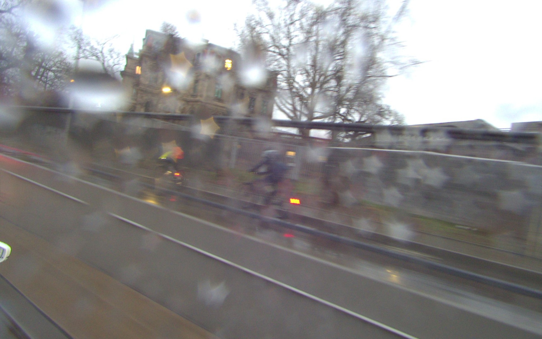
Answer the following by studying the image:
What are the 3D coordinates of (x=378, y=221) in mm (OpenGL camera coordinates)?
(3320, -1313, -8675)

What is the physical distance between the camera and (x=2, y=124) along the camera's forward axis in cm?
647

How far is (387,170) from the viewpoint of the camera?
10461mm

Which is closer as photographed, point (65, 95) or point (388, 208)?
point (388, 208)

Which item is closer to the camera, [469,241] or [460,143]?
[469,241]

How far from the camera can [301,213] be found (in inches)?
321

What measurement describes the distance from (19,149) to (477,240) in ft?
36.5

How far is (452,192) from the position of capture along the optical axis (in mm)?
8916

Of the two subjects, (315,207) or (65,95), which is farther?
(65,95)

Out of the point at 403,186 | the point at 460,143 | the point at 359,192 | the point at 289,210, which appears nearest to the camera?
the point at 289,210

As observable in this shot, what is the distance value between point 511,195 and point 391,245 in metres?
4.59

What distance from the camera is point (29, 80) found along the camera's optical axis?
118ft

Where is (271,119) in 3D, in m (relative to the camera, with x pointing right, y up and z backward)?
(-0.15, 11.87, -59.23)

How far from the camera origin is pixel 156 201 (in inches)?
128

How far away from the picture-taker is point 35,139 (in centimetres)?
539

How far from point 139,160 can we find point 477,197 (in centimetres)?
1720

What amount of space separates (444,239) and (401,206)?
2301 millimetres

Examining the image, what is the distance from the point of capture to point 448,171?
896 cm

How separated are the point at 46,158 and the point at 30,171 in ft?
1.39

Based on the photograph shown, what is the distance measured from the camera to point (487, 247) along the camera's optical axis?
708cm

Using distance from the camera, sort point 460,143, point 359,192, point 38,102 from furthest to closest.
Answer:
point 460,143 > point 38,102 > point 359,192

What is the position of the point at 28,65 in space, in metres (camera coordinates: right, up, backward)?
(-31.17, 13.67, -35.60)

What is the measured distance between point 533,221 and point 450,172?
2354mm
